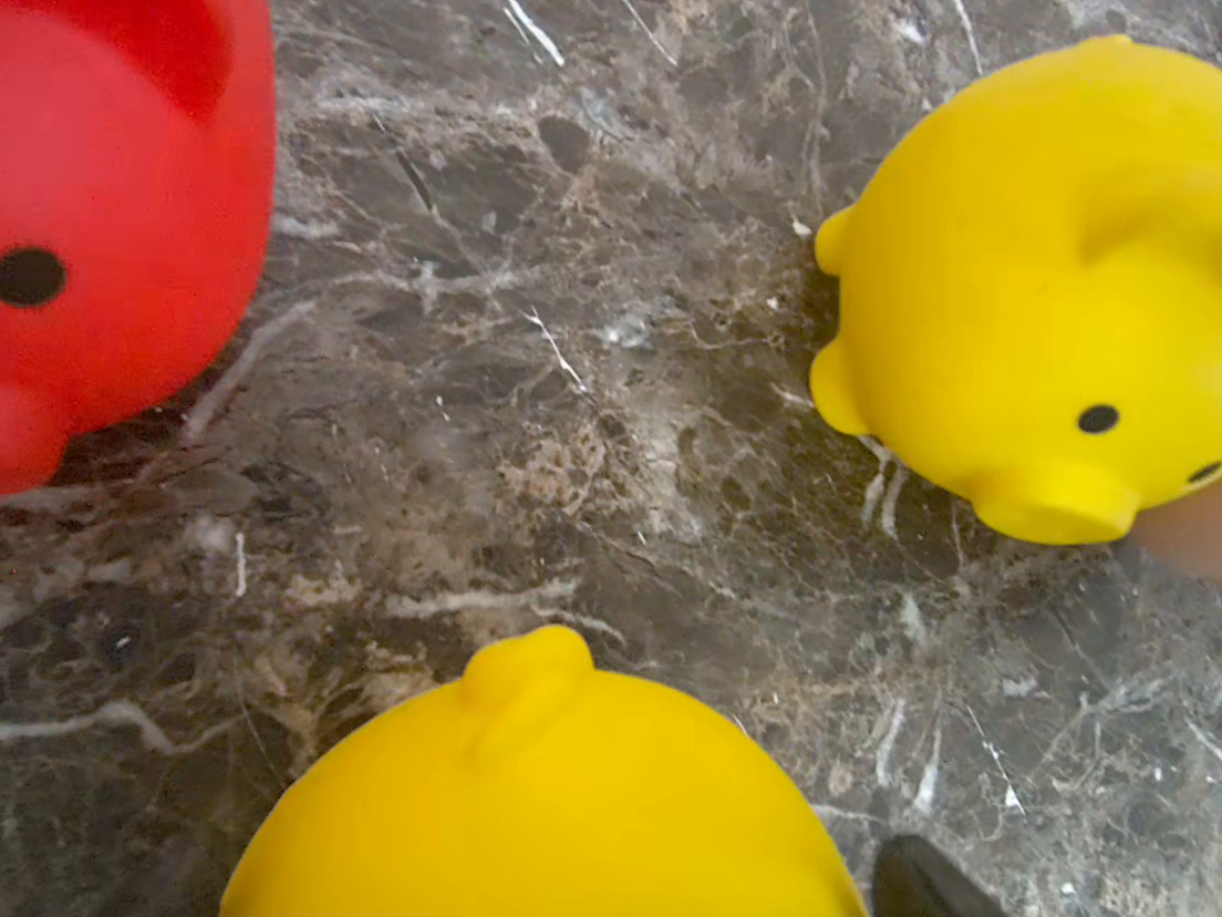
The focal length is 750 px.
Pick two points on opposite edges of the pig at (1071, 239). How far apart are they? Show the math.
True size ~ 10.5 cm
Endpoints: (996, 72), (1186, 493)
Apparent size = sqrt((1186 - 996)**2 + (493 - 72)**2) = 462 px
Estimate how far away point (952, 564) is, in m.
0.240
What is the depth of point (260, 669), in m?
0.156
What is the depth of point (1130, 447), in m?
0.163
